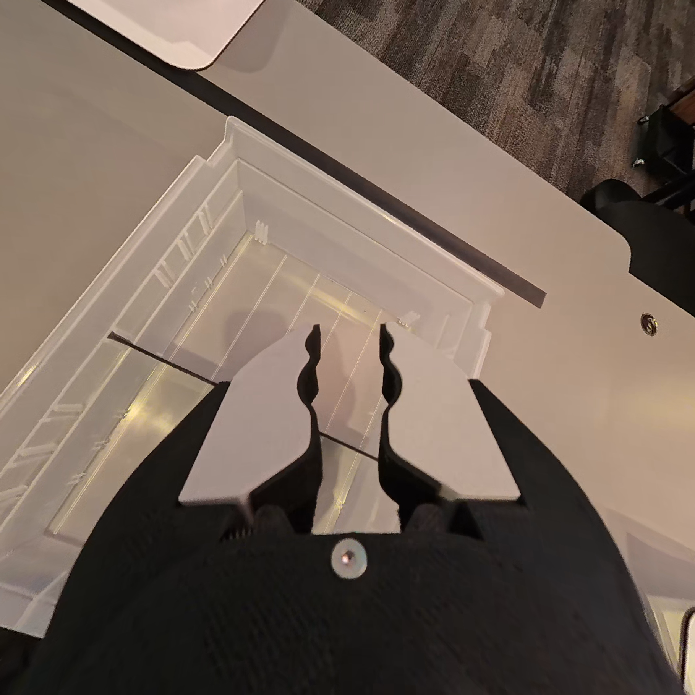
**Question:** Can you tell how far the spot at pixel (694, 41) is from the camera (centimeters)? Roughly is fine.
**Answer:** It's 211 centimeters away.

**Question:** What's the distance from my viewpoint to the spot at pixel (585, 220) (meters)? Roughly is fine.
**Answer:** Around 0.41 meters.

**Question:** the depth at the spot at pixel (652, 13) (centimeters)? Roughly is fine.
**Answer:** 202 centimeters.

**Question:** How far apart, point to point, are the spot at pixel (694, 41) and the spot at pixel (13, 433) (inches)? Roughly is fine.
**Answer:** About 156 inches, straight-line.

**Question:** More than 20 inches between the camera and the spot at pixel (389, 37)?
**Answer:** Yes.

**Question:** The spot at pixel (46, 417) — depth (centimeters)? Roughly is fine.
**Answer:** Its depth is about 16 centimeters.

